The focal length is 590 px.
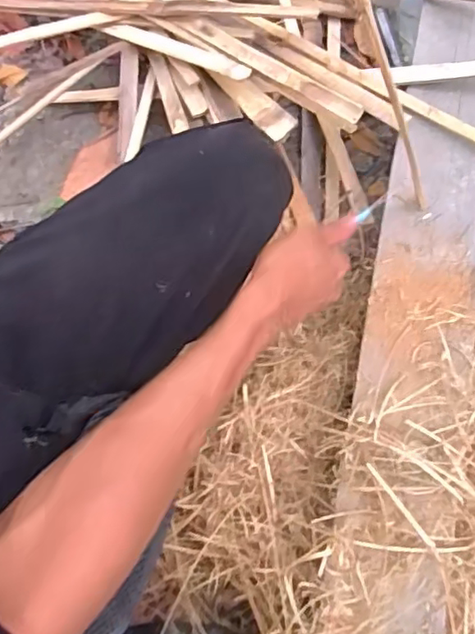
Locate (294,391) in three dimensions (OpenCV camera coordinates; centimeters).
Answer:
(6.6, 7.4, 64.6)

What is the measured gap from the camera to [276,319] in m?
0.437

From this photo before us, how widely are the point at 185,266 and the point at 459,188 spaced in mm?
310

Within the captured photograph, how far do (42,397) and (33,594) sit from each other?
192 millimetres

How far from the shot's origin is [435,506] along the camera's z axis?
1.774 feet

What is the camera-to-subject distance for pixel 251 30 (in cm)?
70.3

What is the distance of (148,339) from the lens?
51.3 cm

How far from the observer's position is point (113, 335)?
0.497 metres

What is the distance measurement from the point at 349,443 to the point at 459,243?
22.7 cm

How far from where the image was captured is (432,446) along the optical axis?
0.549 m

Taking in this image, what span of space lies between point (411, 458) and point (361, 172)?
0.428 m

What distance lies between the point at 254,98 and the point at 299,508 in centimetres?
46.7

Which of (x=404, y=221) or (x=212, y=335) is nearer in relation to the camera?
(x=212, y=335)

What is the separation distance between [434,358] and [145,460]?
0.311 metres

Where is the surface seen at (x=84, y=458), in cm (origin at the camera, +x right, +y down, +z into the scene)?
(-8.0, 7.4, 36.4)

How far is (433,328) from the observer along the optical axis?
0.568 m

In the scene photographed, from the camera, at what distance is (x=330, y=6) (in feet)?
2.757

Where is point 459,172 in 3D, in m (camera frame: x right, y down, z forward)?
(0.241, -0.157, 0.587)

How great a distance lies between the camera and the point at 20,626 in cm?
32.1
